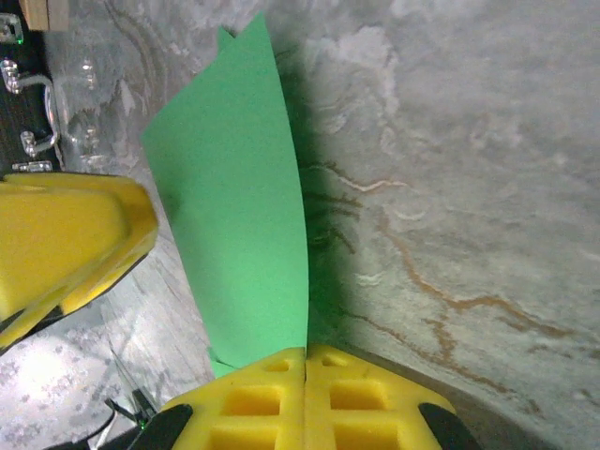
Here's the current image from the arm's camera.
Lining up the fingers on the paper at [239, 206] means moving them 20 millimeters left and 29 millimeters up.
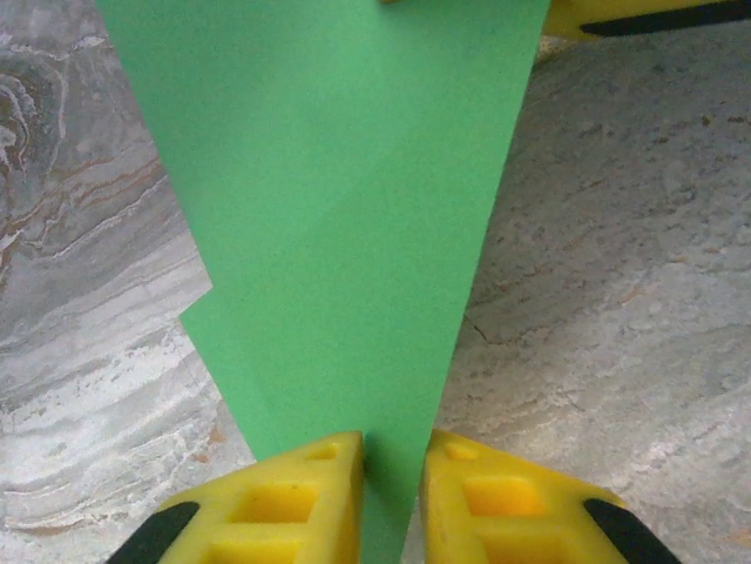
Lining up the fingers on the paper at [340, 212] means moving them 10 millimeters left and 43 millimeters up.
